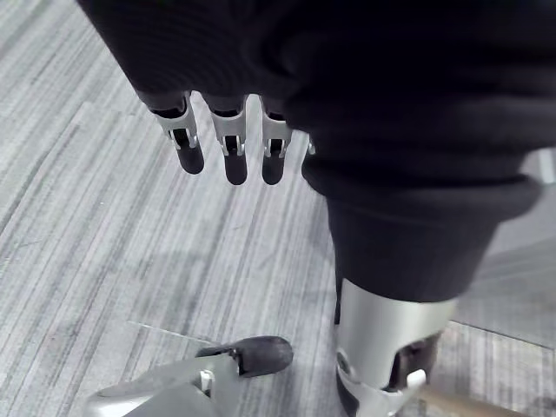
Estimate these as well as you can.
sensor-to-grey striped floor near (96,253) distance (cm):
53
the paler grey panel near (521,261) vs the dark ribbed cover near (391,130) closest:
dark ribbed cover
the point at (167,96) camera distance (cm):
8
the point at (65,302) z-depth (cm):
49
